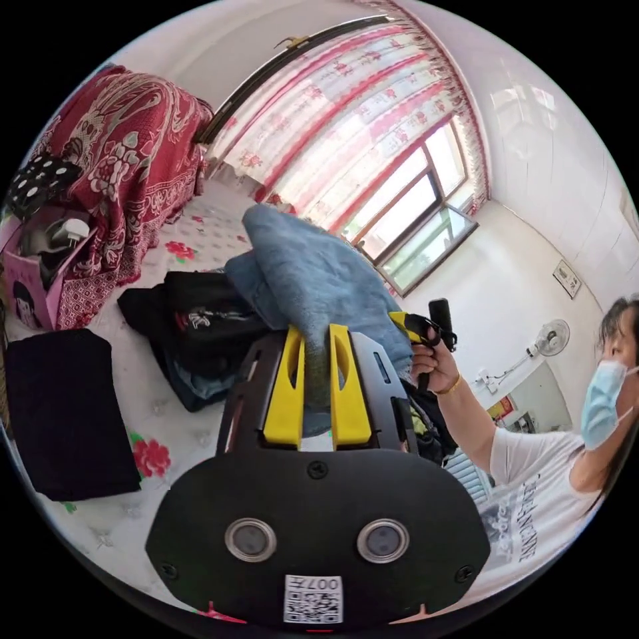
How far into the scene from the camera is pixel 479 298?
1.847 m

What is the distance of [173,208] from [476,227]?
323.3cm

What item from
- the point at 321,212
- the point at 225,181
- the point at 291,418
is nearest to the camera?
the point at 291,418

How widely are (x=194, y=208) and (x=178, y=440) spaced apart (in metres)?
1.264

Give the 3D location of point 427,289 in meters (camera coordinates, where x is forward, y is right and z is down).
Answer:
(2.309, 1.446, -0.484)

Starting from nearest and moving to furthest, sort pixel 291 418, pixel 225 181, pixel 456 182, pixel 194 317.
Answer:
pixel 291 418 → pixel 194 317 → pixel 225 181 → pixel 456 182

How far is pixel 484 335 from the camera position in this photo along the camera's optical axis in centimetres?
176.1

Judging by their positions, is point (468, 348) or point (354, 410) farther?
point (468, 348)

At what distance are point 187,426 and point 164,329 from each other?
21.1 centimetres

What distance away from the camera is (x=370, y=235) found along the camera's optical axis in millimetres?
2229

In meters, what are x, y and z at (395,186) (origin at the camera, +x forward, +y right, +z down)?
(1.705, 0.833, -1.586)

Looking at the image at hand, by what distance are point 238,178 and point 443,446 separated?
7.058ft

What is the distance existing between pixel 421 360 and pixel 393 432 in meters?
0.277

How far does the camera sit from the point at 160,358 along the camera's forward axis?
0.336 metres

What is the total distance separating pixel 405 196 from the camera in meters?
1.933

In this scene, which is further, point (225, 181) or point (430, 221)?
point (430, 221)

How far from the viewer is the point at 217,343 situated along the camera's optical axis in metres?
0.293

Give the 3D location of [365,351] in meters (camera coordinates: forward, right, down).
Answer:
(0.100, 0.023, 0.014)

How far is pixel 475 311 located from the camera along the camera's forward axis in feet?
6.135

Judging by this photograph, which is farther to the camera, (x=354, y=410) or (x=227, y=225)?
(x=227, y=225)

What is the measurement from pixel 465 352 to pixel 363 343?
2525 millimetres

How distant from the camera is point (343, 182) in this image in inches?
47.80

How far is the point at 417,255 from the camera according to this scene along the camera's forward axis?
2456mm
